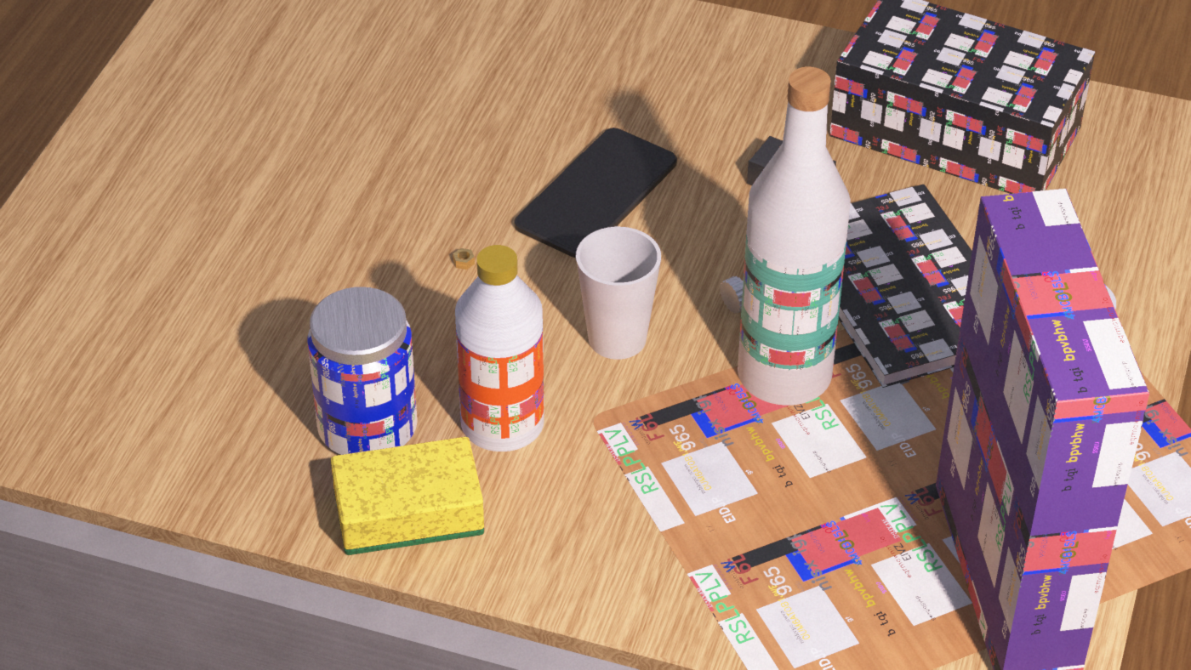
1. Depth to the bottle at <794, 256>, please. Use a full sentence.
The bottle at <794, 256> sits 1.84 m from the camera.
2. Say the depth of the phone at <595, 190>. Use a full sentence.
From the viewpoint of this photo, the phone at <595, 190> is 2.12 m away.
3. Is point <1084, 651> or is point <292, 189> the farther one from the camera? Use a full sentence.
Out of point <1084, 651> and point <292, 189>, the one further from the camera is point <292, 189>.
4. Point <749, 265> vs point <376, 99>, which is nearer the lens? Use a full sentence.
Weighing point <749, 265> against point <376, 99> for camera distance, the nearer is point <749, 265>.
5. What is the distance between the sponge at <407, 496> and the phone at <595, 190>, measured point to point? Use a full sentence.
The straight-line distance between the sponge at <407, 496> and the phone at <595, 190> is 0.40 m.
6. How far away from the viewer does the cup at <618, 288> sit? Use a full sentence.
Judging by eye, the cup at <618, 288> is 1.92 m from the camera.
7. What's the range from the camera to the sponge at <407, 496>? Use a full sentence.
The sponge at <407, 496> appears at a camera distance of 1.84 m.
